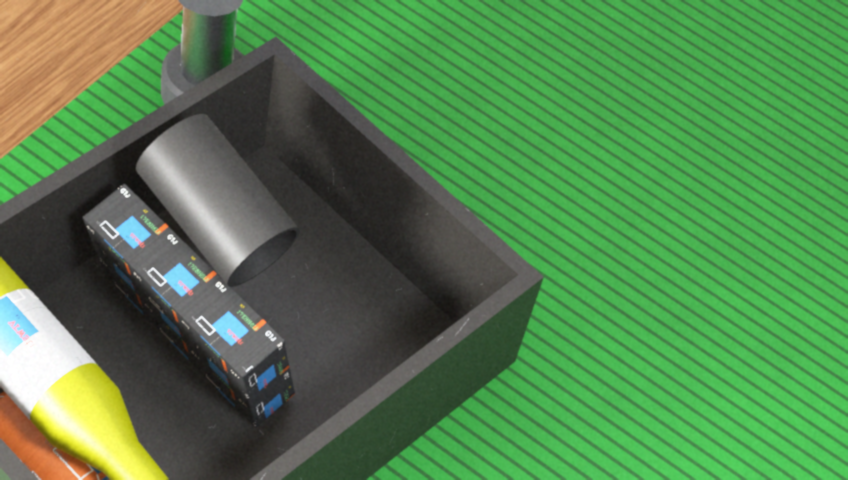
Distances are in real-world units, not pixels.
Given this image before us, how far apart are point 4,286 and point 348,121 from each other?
0.302m

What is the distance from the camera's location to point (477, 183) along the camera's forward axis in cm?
158.4

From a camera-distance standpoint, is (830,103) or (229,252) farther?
(830,103)

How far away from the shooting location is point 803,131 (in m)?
1.670

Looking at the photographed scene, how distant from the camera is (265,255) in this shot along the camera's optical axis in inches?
54.58

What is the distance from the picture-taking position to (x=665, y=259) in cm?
156.5

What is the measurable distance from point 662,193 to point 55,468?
58.9 centimetres

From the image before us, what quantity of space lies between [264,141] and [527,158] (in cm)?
22.8

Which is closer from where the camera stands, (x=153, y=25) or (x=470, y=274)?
(x=470, y=274)

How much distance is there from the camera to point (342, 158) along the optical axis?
1.487 metres

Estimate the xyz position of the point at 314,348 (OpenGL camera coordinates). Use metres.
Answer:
(-0.086, -0.085, -1.462)

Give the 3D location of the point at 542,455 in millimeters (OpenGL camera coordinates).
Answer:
(92, -167, -1437)

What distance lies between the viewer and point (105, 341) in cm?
143.9

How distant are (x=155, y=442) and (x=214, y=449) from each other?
1.75 inches

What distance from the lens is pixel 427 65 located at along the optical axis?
1.654 metres

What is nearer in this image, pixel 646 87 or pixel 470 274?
pixel 470 274

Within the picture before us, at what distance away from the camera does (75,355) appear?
1.293m
